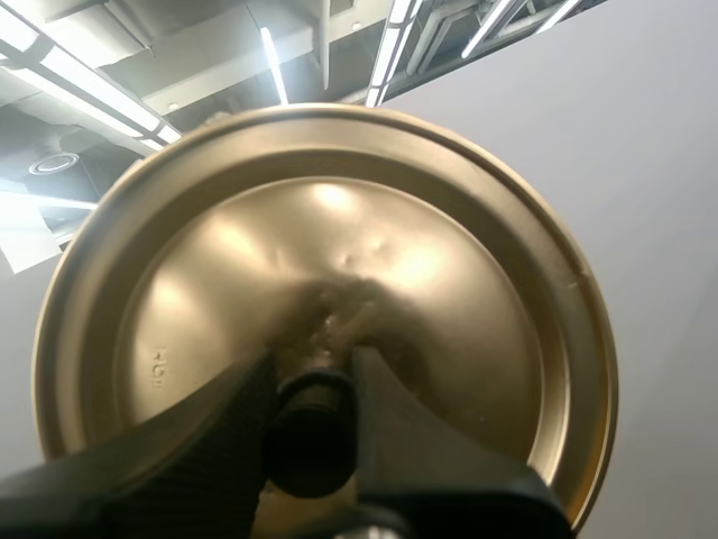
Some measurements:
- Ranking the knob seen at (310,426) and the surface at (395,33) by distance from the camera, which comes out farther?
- Farther: the surface at (395,33)
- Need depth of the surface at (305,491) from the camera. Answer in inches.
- Depth: 4.3 in.
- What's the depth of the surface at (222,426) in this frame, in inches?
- 3.4 in, roughly.
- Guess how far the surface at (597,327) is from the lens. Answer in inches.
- That's 5.5 in.
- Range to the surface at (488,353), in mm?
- The surface at (488,353) sits about 145 mm away.
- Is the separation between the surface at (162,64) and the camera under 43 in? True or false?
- False.
